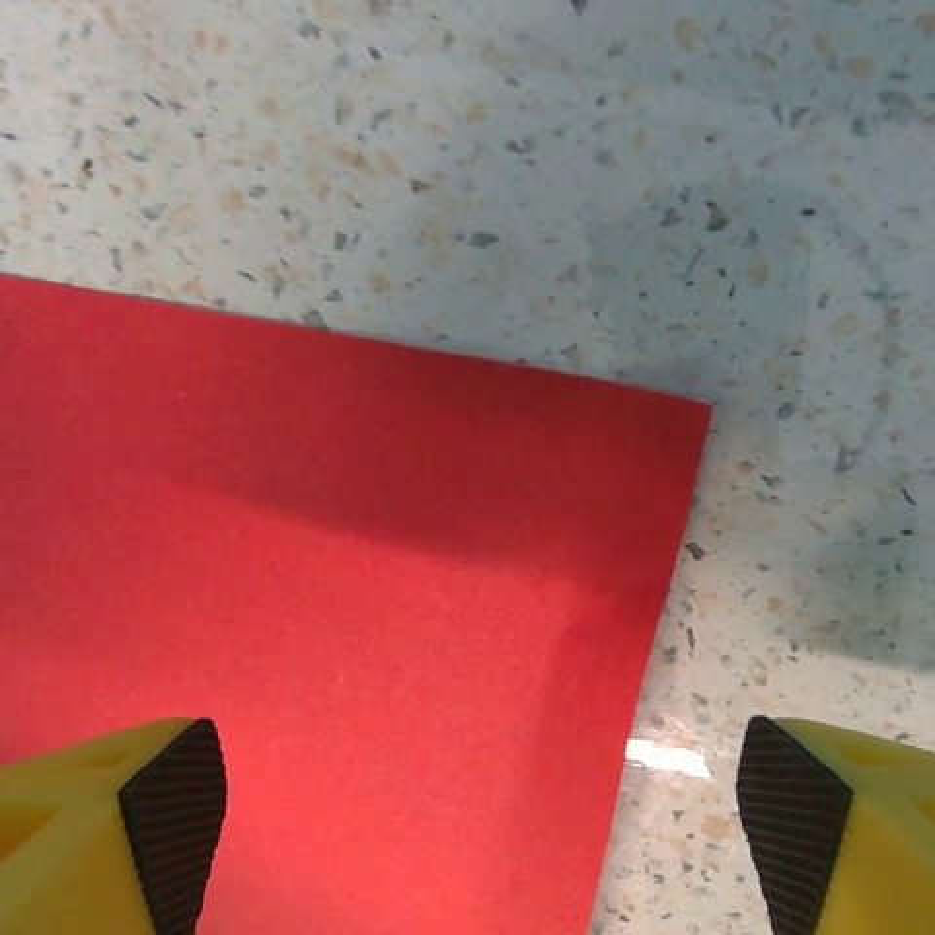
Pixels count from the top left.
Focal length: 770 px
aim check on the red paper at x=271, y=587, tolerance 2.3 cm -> no
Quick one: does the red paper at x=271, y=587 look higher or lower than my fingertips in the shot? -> higher
